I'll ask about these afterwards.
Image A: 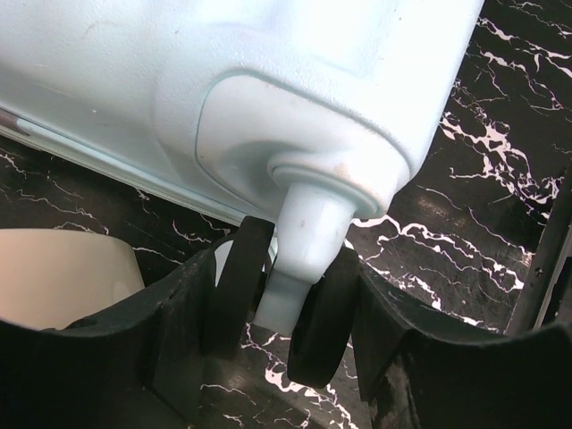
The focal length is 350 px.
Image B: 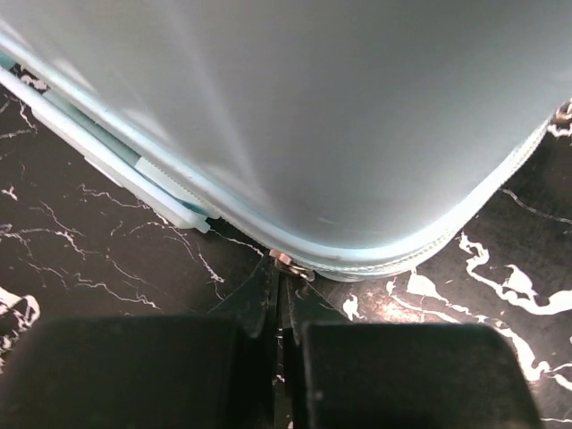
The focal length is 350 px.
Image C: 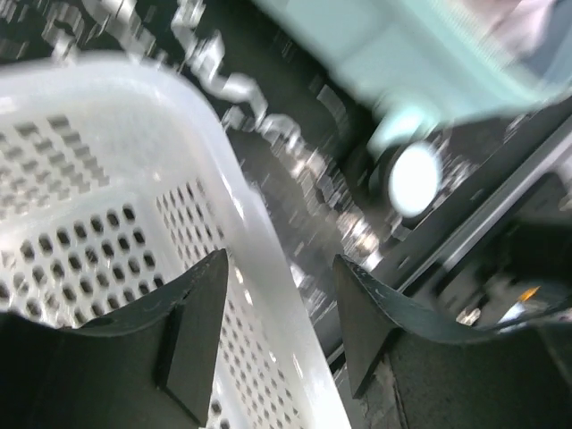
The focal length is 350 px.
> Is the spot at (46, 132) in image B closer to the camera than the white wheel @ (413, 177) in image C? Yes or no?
no
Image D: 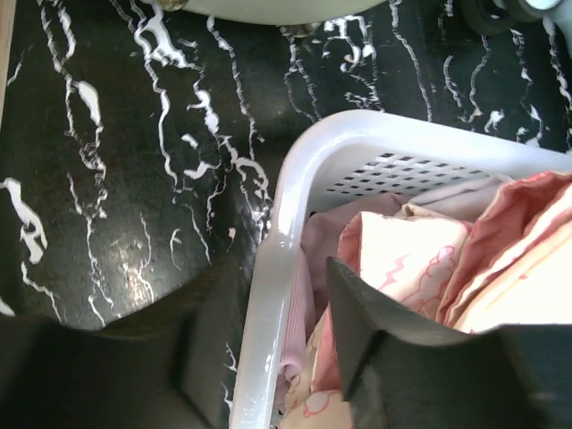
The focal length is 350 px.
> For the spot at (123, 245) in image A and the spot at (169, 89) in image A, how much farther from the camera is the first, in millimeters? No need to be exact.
90 millimetres
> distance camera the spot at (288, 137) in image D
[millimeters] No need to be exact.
248 millimetres
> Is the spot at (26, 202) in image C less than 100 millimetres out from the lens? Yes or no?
no
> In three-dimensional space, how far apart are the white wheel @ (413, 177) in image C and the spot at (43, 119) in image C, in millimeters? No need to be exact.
209 millimetres
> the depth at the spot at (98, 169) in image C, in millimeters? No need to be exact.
181 millimetres
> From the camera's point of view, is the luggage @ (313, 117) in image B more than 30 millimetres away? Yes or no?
yes
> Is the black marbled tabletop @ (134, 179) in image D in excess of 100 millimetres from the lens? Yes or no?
yes
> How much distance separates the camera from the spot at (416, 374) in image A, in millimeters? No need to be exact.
71 millimetres
